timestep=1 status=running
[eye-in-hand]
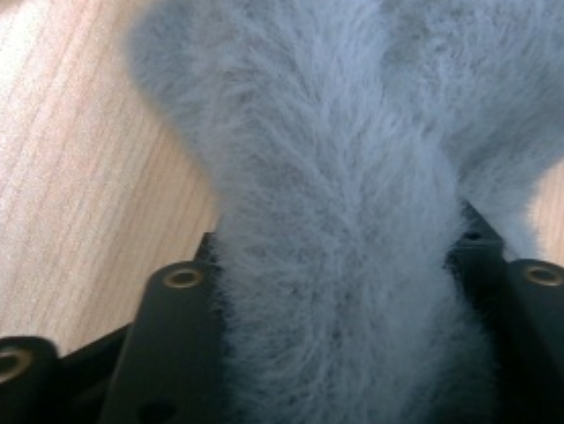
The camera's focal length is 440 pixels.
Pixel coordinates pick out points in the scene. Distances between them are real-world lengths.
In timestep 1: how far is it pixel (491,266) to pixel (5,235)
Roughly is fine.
10 centimetres
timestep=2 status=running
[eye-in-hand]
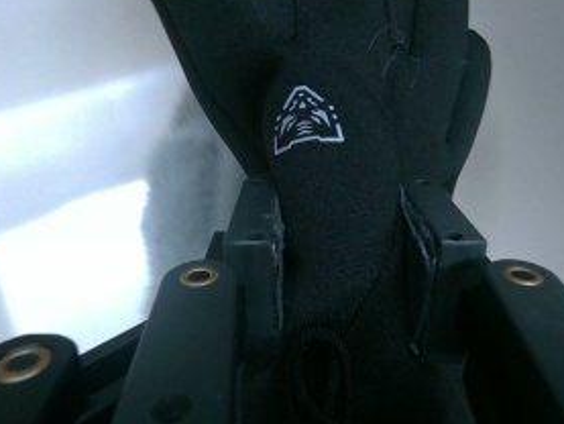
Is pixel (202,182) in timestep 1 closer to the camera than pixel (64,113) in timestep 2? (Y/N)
Y
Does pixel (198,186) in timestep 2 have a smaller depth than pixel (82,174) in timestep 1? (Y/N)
N
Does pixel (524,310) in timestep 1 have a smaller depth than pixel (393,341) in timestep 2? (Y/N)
Y
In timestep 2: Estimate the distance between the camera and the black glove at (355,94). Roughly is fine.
11 centimetres
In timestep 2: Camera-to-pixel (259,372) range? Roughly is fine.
9 centimetres
